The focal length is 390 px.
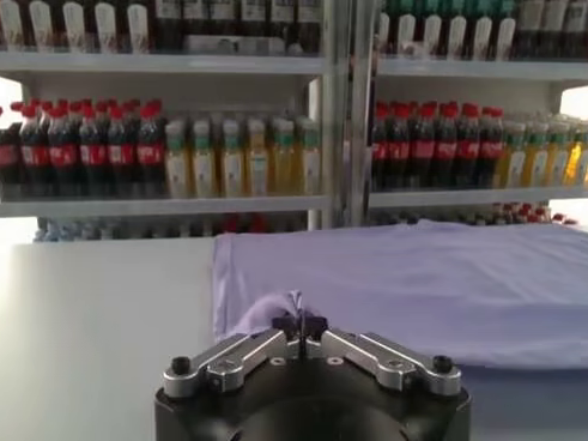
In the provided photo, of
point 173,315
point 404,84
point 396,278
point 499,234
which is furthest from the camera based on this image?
point 404,84

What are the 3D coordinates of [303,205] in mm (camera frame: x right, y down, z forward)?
(25, -41, 1100)

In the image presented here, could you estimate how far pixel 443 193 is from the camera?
46.02 inches

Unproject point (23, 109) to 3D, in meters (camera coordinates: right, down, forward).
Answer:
(-0.707, -0.289, 0.992)

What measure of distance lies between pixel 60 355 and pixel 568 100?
1859 millimetres

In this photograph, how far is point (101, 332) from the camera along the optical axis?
339 millimetres

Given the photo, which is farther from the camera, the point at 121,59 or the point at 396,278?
the point at 121,59

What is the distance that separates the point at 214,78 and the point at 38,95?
0.576 meters

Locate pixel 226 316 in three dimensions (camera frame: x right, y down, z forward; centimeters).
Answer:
(-6.3, 9.0, 36.3)

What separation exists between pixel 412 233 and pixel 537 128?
2.869 ft

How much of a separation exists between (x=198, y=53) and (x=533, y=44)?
0.967 metres

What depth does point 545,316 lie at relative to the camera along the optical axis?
386 mm

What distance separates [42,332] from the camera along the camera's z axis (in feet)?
1.099

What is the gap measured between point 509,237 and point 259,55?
0.753m

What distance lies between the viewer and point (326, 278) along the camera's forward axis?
450 mm

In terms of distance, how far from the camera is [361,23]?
911 millimetres

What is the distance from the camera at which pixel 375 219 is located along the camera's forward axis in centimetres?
140.5

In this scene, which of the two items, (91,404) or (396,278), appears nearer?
(91,404)

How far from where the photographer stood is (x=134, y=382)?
0.937ft

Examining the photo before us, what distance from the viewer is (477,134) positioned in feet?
3.830

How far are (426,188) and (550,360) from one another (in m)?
0.919

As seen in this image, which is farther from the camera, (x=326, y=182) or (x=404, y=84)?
(x=404, y=84)

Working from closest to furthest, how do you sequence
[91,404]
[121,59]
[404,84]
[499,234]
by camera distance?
[91,404] < [499,234] < [121,59] < [404,84]
